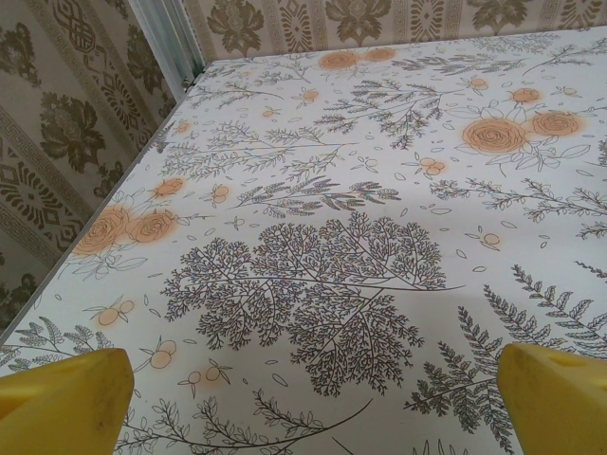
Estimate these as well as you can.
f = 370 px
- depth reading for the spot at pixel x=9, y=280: 0.280 metres
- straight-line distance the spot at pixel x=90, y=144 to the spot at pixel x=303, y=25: 0.259 metres
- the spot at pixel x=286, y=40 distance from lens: 0.429 metres
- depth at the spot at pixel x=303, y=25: 0.414 metres
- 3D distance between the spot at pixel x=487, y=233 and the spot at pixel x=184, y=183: 0.209 metres
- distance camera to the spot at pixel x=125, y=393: 0.092 metres
